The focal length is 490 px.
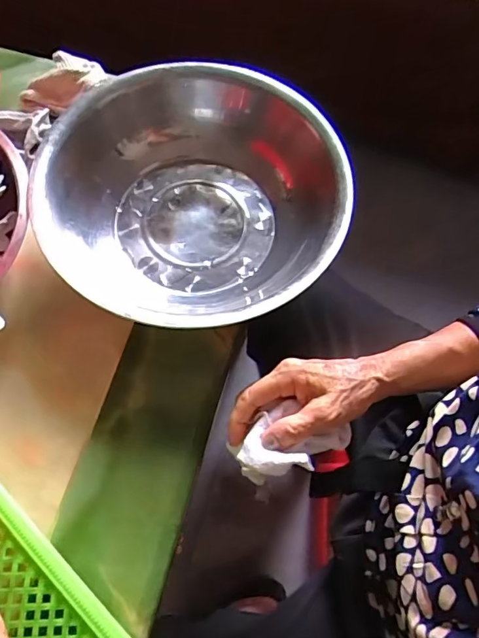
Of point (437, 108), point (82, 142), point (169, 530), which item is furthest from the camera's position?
point (437, 108)

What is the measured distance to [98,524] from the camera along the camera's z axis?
0.39m

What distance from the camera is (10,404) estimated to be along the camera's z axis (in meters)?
0.43

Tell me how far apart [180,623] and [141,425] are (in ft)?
0.82

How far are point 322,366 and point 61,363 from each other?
23.7cm

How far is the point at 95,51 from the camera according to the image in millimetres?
1301

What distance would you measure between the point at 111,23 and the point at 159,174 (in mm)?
893

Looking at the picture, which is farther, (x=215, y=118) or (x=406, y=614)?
(x=215, y=118)

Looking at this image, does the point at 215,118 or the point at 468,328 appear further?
the point at 215,118

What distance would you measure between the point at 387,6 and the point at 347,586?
94.8 cm

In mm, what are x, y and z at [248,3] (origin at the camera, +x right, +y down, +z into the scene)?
(17, -625, 965)

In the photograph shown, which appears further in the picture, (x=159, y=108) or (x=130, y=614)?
(x=159, y=108)

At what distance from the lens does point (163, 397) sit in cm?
43.6

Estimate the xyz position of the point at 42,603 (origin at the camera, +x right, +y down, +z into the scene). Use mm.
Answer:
(-149, 215, 369)

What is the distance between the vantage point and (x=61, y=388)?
1.433 ft

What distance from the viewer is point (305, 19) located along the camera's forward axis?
907 mm

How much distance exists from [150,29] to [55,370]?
1.07 m

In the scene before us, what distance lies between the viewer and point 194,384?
444 millimetres

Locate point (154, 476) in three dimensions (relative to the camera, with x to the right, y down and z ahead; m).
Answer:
(-0.072, 0.133, 0.413)

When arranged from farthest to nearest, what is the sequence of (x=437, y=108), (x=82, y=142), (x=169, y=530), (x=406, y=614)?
1. (x=437, y=108)
2. (x=82, y=142)
3. (x=169, y=530)
4. (x=406, y=614)

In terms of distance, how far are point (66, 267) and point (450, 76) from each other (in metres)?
0.99

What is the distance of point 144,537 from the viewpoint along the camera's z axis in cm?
39.1

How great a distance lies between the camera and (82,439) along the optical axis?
42.0 centimetres
